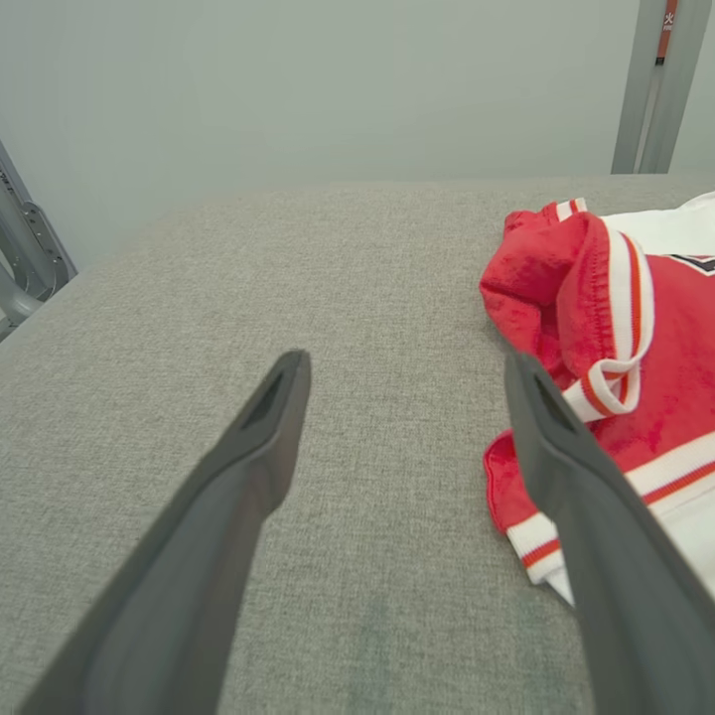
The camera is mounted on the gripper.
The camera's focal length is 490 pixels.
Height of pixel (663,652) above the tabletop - 4.1in
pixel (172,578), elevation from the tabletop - 4.4in
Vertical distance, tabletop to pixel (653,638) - 4.0in
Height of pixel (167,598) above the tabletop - 4.4in
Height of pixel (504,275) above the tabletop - 1.3in
